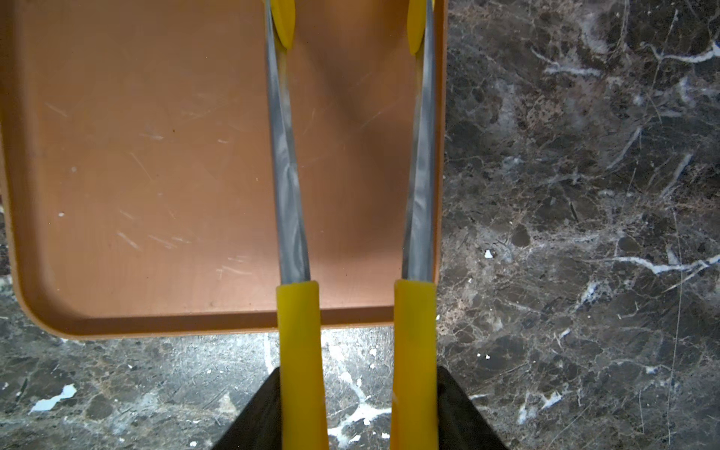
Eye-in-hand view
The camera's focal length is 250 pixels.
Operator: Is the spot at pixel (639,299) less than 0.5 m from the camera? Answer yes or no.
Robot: Yes
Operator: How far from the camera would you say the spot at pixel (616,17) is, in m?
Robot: 0.196 m
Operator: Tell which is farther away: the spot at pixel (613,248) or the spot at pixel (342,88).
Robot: The spot at pixel (613,248)
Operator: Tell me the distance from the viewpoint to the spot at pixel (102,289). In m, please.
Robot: 0.168 m
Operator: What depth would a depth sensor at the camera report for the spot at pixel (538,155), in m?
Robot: 0.198 m
